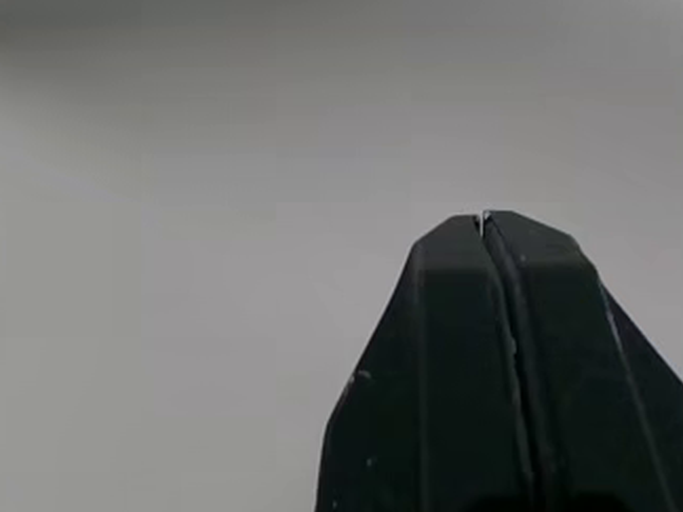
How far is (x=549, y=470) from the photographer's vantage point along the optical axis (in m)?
0.060

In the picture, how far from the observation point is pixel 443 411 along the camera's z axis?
6.3cm

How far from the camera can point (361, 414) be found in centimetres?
6.5

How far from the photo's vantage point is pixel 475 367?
0.217 ft

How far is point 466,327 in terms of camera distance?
0.069 m

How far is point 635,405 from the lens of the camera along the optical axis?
0.063m

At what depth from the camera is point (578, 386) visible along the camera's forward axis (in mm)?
64

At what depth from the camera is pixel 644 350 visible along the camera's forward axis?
0.221ft
